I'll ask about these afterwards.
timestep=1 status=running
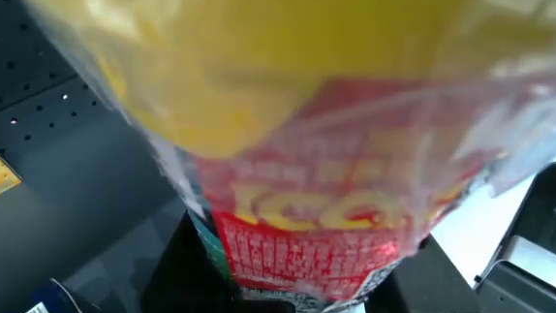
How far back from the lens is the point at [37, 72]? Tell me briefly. Roughly 28.9 centimetres.
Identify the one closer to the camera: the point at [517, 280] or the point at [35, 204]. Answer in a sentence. The point at [35, 204] is in front.
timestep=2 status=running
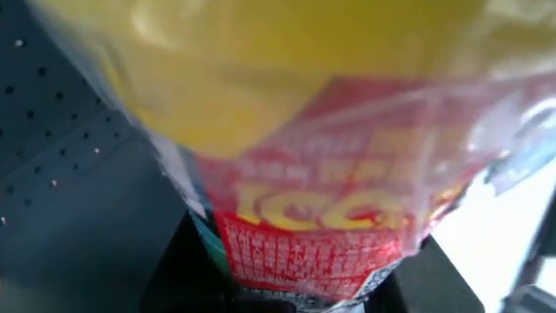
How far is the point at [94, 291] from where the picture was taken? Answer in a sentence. It's about 25.0 centimetres away.
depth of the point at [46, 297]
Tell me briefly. About 24.3 centimetres from the camera.
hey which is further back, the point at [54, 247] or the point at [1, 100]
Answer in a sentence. The point at [54, 247] is further away.
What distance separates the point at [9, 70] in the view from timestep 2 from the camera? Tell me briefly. Roughly 20.8 centimetres from the viewpoint.
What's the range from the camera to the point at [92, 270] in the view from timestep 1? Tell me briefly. Somewhere near 25.0 centimetres.
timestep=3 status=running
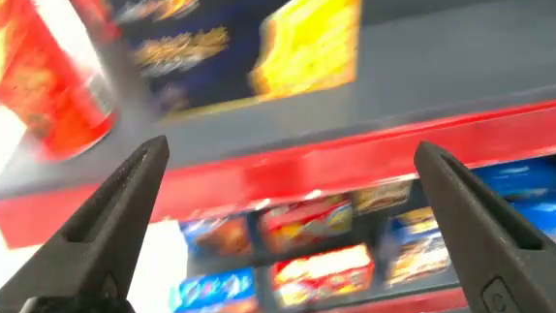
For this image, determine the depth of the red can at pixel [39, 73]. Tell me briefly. Around 19.0 centimetres.
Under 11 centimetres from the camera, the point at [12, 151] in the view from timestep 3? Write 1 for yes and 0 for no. 0
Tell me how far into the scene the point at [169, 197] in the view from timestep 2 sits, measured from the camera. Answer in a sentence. The depth is 30.6 centimetres.
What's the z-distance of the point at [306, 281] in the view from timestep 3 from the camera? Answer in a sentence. It's about 45.4 centimetres away.
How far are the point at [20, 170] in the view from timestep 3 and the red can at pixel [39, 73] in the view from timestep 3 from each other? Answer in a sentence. The distance is about 8.3 centimetres.
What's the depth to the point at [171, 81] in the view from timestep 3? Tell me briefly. 22.4 centimetres, roughly.
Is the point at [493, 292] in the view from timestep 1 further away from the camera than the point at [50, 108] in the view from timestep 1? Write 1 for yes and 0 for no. 1
